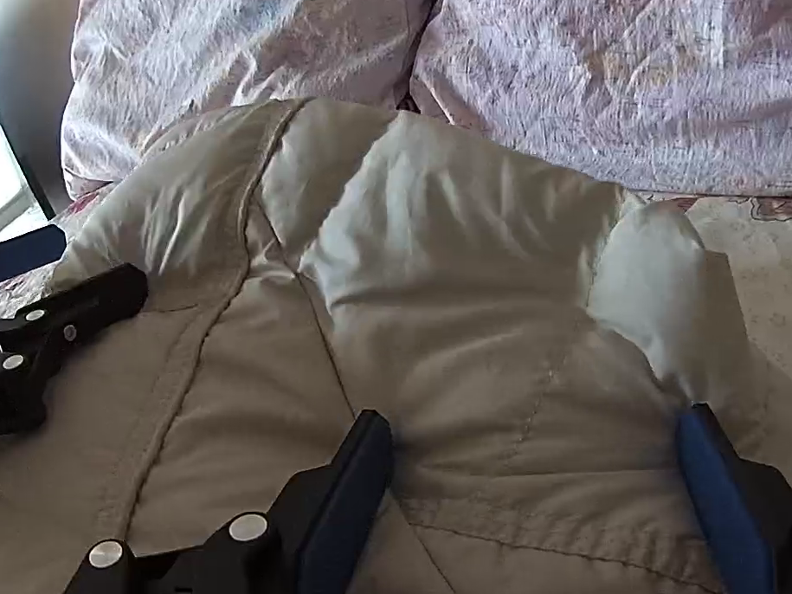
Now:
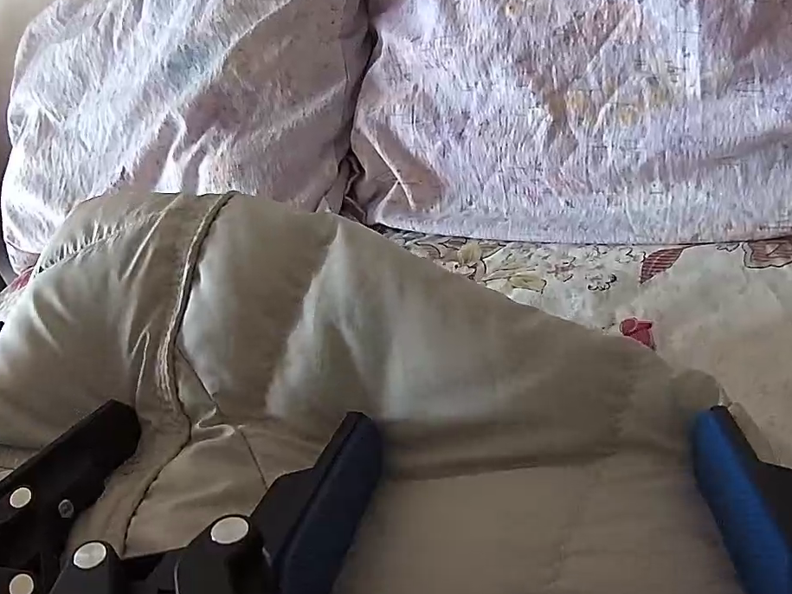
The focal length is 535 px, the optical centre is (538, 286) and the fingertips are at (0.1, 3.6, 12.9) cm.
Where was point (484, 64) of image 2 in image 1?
[533, 25]
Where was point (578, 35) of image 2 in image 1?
[618, 4]
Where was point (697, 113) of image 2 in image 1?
[718, 80]
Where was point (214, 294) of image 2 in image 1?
[292, 156]
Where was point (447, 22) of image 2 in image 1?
out of view
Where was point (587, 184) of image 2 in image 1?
[618, 135]
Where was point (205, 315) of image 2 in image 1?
[282, 170]
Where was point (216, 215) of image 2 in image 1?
[302, 105]
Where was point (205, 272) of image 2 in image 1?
[287, 142]
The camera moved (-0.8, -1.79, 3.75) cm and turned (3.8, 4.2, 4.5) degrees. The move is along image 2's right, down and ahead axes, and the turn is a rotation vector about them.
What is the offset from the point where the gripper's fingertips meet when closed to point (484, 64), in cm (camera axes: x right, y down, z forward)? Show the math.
Match in image 1: (533, 25)
Lens distortion: too large to triangulate
Depth by eye ≈ 28.6 cm
Right of the camera ≈ -3.1 cm
Down from the camera ≈ -12.7 cm
From the fingertips = (right, down, depth) − fingertips = (-3.1, -12.7, 28.6) − (0.1, 3.6, 12.9) = (-3.2, -16.3, 15.7) cm
Between the fingers? no
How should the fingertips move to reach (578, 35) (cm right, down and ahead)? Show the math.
Match in image 1: (618, 4)
Lens distortion: too large to triangulate
Depth by eye ≈ 26.7 cm
Right of the camera ≈ 2.2 cm
Down from the camera ≈ -13.6 cm
From the fingertips = (right, down, depth) − fingertips = (2.2, -13.6, 26.7) − (0.1, 3.6, 12.9) = (2.1, -17.2, 13.8) cm
Between the fingers? no
